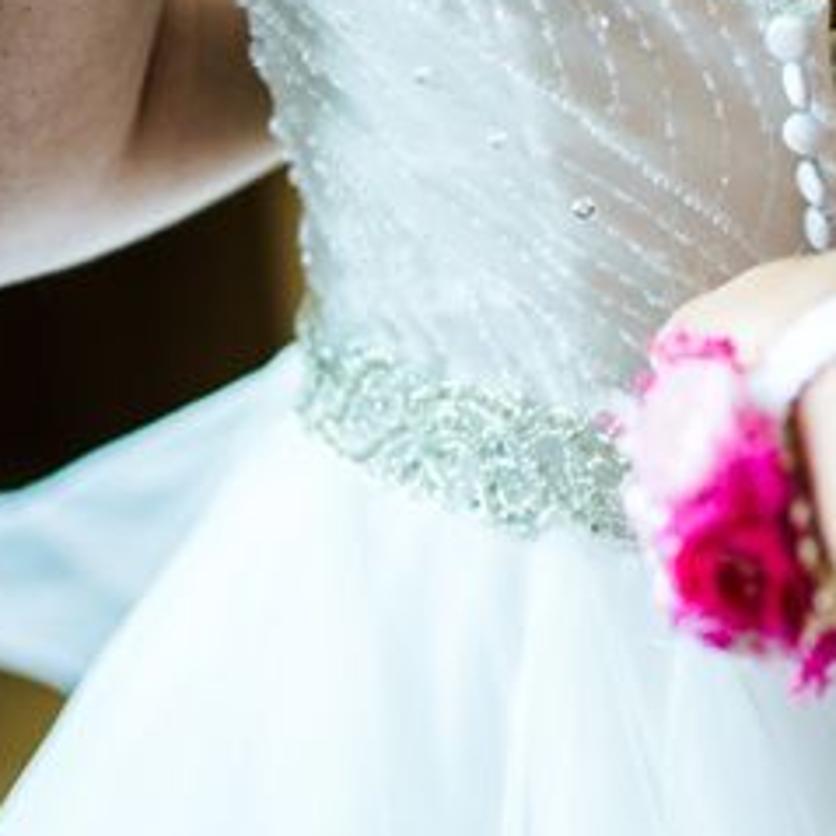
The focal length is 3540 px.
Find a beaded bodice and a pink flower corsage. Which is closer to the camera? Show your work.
Beaded bodice: pixel (669, 106), depth ≈ 106.2 cm
Pink flower corsage: pixel (729, 515), depth ≈ 87.3 cm
Depths: 87.3 < 106.2
Closer to the camera: pink flower corsage
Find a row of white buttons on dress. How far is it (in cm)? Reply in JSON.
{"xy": [816, 138], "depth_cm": 106.4}
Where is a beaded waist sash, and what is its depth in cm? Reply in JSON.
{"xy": [505, 442], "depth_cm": 112.2}
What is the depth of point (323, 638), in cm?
113.9
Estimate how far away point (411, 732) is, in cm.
112.6
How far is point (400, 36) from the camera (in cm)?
106.2
